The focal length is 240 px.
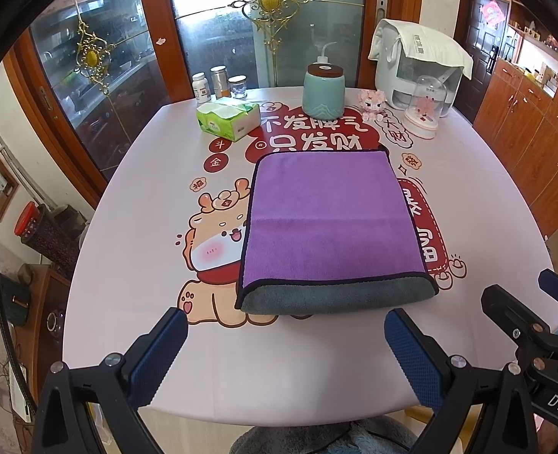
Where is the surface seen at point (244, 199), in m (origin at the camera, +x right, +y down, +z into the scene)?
(-0.063, -0.050, 0.421)

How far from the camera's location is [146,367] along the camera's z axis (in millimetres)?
65

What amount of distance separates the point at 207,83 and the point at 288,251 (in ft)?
2.121

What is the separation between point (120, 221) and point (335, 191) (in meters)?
0.441

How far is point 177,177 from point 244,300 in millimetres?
325

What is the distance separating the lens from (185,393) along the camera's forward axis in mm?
242

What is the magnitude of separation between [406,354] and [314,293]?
0.732 ft

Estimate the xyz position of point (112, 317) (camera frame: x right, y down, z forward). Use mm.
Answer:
(-285, 147, 304)

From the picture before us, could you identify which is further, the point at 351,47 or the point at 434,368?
the point at 351,47

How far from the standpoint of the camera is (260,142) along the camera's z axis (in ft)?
1.696

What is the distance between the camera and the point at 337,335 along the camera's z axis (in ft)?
0.921

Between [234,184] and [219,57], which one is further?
[219,57]

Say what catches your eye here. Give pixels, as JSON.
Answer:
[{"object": "clear dome ornament", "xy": [424, 109]}]

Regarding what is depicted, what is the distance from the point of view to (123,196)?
459 millimetres

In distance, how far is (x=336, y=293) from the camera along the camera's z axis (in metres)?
0.299

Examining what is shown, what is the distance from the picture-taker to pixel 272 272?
333 mm

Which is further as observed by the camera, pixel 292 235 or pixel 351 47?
pixel 351 47

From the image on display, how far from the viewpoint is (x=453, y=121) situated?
600mm
